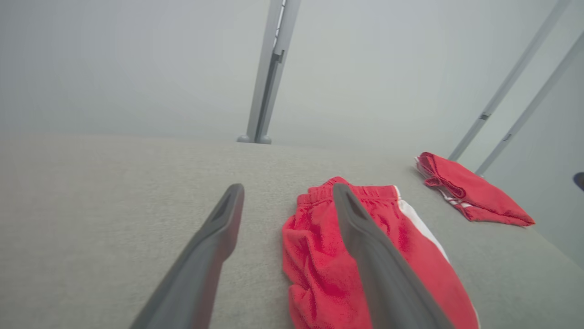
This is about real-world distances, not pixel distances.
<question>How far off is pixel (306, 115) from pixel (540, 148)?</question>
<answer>40.7 in</answer>
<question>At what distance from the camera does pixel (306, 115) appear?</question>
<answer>30.3 in</answer>
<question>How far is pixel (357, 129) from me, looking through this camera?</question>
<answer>34.3 in</answer>
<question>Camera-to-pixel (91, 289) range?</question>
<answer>6.0 in</answer>
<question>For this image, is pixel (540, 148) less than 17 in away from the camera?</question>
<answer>no</answer>
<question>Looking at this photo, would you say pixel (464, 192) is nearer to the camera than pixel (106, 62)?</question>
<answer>yes</answer>
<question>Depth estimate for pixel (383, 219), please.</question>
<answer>8.6 in</answer>
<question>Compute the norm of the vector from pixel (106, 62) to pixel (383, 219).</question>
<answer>25.8 in</answer>
